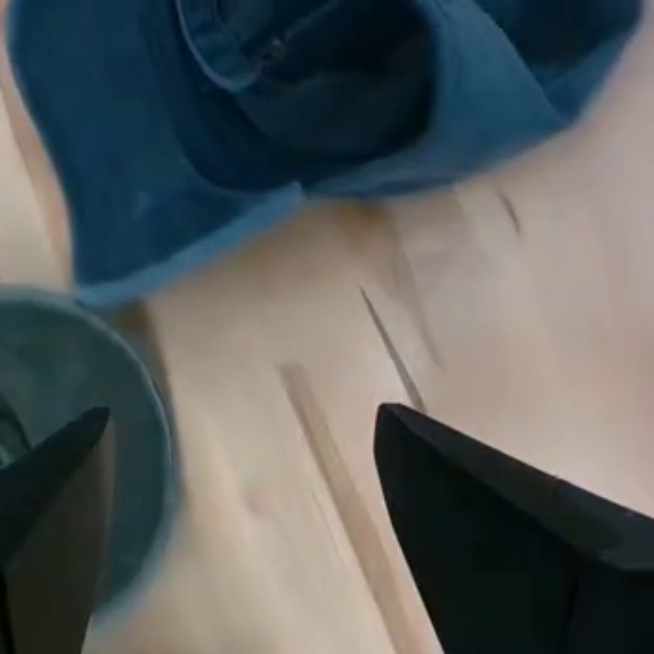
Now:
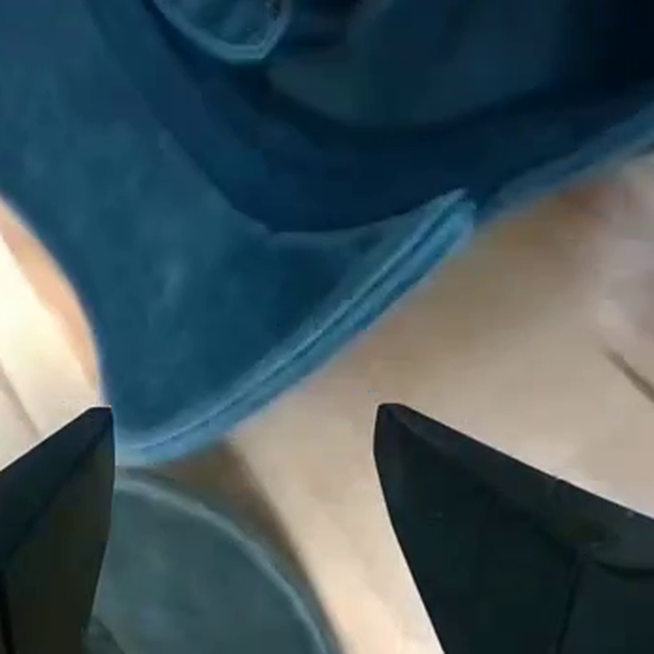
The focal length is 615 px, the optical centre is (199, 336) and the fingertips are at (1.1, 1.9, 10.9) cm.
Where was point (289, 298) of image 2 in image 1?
[209, 222]
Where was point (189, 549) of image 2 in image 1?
[102, 362]
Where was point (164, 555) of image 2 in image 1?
[85, 363]
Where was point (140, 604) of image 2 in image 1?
[54, 395]
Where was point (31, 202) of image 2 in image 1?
[55, 130]
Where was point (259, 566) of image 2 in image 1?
[143, 379]
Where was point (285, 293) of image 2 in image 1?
[207, 215]
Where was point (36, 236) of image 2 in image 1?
[48, 152]
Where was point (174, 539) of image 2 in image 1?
[95, 353]
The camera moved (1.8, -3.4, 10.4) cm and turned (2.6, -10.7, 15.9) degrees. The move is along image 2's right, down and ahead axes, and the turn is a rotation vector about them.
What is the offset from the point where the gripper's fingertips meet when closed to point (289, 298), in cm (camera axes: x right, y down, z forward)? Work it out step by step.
In image 1: (209, 222)
Lens distortion: small
Corrected for the turn = (209, 222) rotated by (-2.6, 10.7, -15.9) degrees = (295, 234)
Shift in y = 234 − 298 = -64 px
Pixels from centre = 234 − 336 = -102 px
Depth = (focal length × move down − pixels from centre × move ahead) ÷ shift = (615 × (-3.4) − (-102) × 10.4) ÷ (-64) = (-2091 − (-1060.8)) ÷ (-64) = -1030.2 ÷ (-64) = 16.1 cm
Right of the camera = (x − centre x) × depth ÷ focal length = (289 − 199) × 16.1 ÷ 615 = 2.4 cm
Down from the camera = (y − centre y) × depth ÷ focal length = (298 − 336) × 16.1 ÷ 615 = -1.0 cm
Offset = (right, down, depth) − fingertips = (2.4, -1.0, 16.1) − (1.1, 1.9, 10.9) = (1.3, -2.9, 5.2) cm
Between the fingers? no
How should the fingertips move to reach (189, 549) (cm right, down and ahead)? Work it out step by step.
In image 1: (102, 362)
Lens distortion: small
Corrected for the turn = (102, 362) rotated by (-2.6, 10.7, -15.9) degrees = (231, 399)
Shift in y = 399 − 549 = -150 px
Pixels from centre = 399 − 336 = 63 px
Depth = (focal length × move down − pixels from centre × move ahead) ÷ shift = (615 × (-3.4) − 63 × 10.4) ÷ (-150) = (-2091 − 655.2) ÷ (-150) = -2746.2 ÷ (-150) = 18.3 cm
Right of the camera = (x − centre x) × depth ÷ focal length = (189 − 199) × 18.3 ÷ 615 = -0.3 cm
Down from the camera = (y − centre y) × depth ÷ focal length = (549 − 336) × 18.3 ÷ 615 = 6.3 cm
Offset = (right, down, depth) − fingertips = (-0.3, 6.3, 18.3) − (1.1, 1.9, 10.9) = (-1.4, 4.4, 7.4) cm
Between the fingers? no
